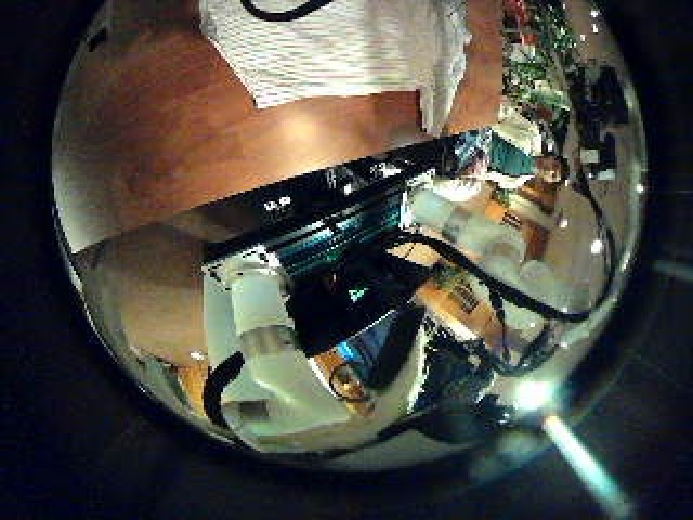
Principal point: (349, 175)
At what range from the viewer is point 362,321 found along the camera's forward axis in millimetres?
266

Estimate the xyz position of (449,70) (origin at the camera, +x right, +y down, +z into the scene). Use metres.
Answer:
(0.188, -0.197, 0.242)

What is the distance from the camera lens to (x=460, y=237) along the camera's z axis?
1.017ft

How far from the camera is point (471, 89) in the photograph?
1.091 ft

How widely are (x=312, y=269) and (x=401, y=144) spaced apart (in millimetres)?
330

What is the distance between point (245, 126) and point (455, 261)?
0.345m

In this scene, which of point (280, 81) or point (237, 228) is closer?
point (280, 81)

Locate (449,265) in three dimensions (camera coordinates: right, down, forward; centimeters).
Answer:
(260.2, 233.6, 348.6)

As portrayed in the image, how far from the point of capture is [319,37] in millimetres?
126

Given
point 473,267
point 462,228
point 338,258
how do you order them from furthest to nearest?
point 338,258
point 462,228
point 473,267

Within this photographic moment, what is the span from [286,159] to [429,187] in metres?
0.416

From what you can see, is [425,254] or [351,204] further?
[425,254]

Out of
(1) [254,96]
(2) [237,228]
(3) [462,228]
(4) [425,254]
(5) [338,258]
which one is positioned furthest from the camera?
(4) [425,254]

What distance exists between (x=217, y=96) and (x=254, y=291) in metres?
0.285

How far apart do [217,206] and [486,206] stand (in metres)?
6.281

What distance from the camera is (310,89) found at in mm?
155

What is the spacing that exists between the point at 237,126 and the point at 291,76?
71 millimetres

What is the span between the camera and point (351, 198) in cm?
35.3

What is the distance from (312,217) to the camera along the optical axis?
306 mm

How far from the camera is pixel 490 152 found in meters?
0.879

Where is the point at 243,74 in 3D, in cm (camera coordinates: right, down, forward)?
(-9.5, -9.0, 11.6)

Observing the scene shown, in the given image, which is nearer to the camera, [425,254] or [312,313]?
[312,313]

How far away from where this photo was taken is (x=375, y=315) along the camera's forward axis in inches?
10.81
